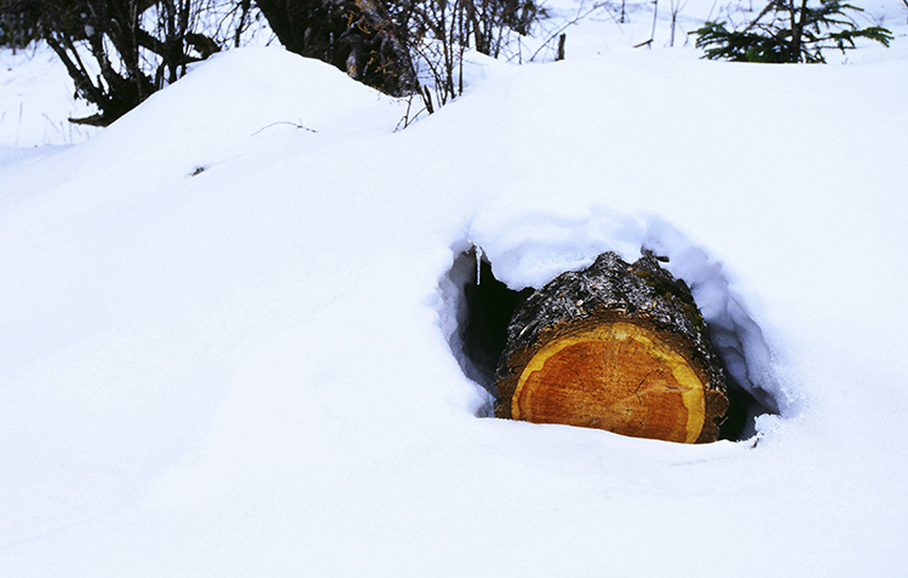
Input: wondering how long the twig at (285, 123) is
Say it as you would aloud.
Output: Nineteen centimetres.
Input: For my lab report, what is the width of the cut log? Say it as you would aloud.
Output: Thirty-four centimetres.
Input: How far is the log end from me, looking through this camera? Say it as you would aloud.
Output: One hundred ten centimetres.
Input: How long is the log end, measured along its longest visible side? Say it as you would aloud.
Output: Thirty-six centimetres.
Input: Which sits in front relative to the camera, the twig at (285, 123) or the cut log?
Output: The cut log.
